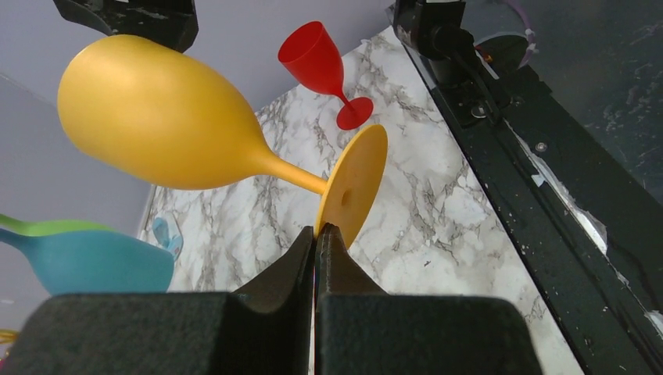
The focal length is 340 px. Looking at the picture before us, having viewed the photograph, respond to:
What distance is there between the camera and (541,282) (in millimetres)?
325

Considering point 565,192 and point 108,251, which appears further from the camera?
point 565,192

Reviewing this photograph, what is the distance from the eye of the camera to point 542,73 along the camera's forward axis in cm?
44.2

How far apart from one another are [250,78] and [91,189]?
45.0 centimetres

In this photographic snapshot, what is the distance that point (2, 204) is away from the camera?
611 mm

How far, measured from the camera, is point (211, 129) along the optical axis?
0.574 feet

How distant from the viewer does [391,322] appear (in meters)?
0.031

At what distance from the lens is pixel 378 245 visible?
1.452ft

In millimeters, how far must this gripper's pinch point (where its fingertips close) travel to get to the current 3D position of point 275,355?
96

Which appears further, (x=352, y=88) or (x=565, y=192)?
(x=352, y=88)

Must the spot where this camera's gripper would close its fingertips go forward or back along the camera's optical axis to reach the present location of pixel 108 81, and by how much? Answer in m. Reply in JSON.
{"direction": "forward", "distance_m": 0.025}

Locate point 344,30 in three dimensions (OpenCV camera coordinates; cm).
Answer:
(2.1, -35.8, 74.5)

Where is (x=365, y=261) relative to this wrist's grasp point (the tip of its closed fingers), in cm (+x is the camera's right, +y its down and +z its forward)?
(4.7, 7.2, 29.2)

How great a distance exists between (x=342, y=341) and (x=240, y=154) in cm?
16.3

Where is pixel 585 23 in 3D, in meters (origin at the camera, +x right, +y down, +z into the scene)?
(0.337, -0.226, 0.447)

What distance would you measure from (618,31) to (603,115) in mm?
132

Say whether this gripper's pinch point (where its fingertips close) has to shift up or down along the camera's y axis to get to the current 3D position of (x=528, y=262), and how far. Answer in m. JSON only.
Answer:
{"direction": "down", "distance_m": 0.053}

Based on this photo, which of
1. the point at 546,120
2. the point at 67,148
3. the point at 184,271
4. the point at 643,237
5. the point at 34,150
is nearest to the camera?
the point at 643,237

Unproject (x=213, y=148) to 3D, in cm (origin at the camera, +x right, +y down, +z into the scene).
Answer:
(-6.4, -2.3, 17.7)

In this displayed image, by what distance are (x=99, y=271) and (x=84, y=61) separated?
19.9cm

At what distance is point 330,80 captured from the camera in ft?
1.697

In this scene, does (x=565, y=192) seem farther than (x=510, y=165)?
No

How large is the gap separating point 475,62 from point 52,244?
1.710ft

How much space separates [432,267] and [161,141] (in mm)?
317

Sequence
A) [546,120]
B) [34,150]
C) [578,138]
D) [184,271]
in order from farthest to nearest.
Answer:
[34,150]
[184,271]
[546,120]
[578,138]

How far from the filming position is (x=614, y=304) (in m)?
0.288

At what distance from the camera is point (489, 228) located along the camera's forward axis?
37.8cm
